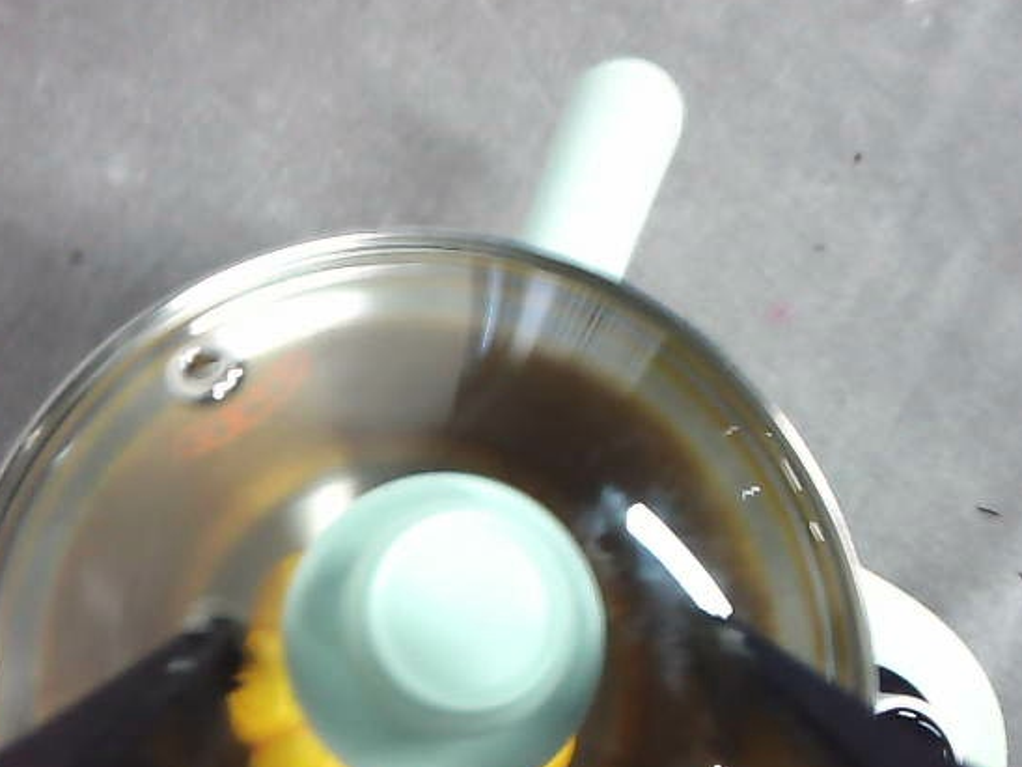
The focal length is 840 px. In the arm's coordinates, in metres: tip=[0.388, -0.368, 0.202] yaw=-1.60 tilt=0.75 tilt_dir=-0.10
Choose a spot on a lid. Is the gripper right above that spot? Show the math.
Lid: at (362, 432)
Where the gripper would land: (472, 640)
Offset right in the picture ≈ -0.019 m
Offset up in the picture ≈ 0.045 m
Picture right, in the arm's axes = (cos(yaw), sin(yaw)) = (cos(-1.60), sin(-1.60)) = (-0.029, -1.000)
Picture up, in the arm's axes = (-sin(yaw), cos(yaw)) = (1.000, -0.029)
Move = offset right · picture right + offset up · picture up = -0.019 · (-0.029, -1.000) + 0.045 · (1.000, -0.029) = (0.046, 0.018) m
Target = tip + move = (0.388, -0.368) + (0.046, 0.018) = (0.434, -0.350) m
Length of the move = √(0.046² + 0.018²) = 0.049 m
Lined up (within 0.02 m)? 0.049 ≥ 0.02, so no
